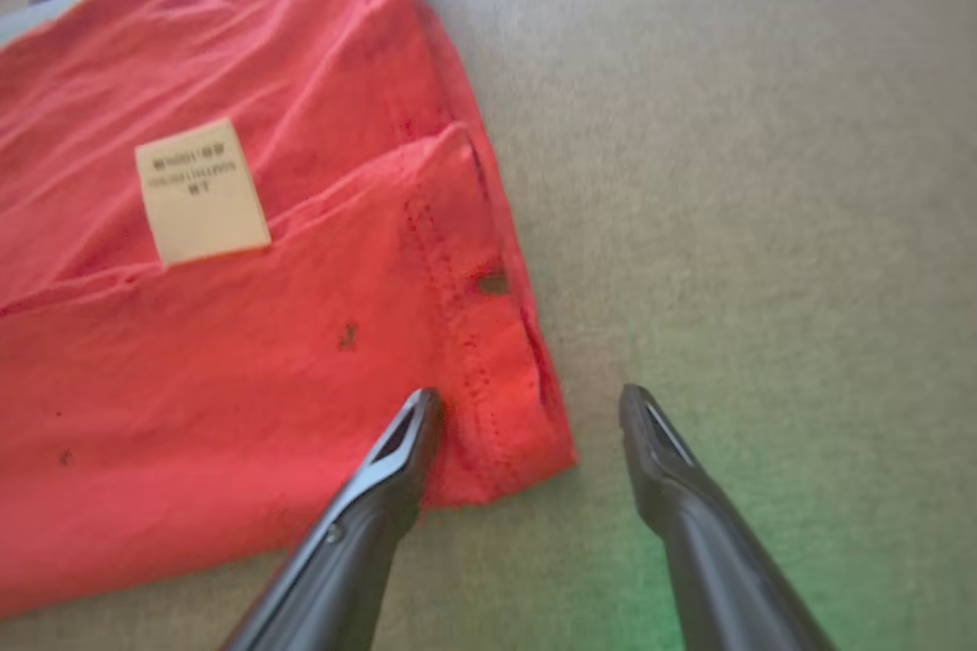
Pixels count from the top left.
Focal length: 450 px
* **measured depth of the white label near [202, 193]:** 11.4 cm.
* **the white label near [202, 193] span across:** 2.9 cm.
